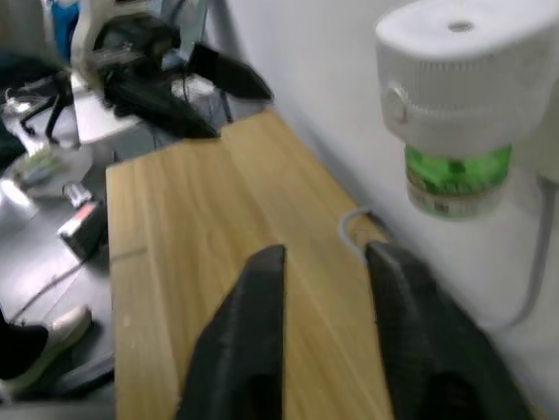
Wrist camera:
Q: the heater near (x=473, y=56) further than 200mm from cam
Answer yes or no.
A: No.
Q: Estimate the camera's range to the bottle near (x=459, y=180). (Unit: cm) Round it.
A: The depth is 16cm.
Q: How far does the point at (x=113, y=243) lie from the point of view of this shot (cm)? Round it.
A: The point at (x=113, y=243) sits about 51cm away.
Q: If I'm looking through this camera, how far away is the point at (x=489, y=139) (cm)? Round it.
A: Close to 14cm.
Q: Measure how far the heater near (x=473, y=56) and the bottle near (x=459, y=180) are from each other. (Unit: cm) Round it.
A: Approximately 5cm.
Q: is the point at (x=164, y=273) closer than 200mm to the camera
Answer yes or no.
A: No.
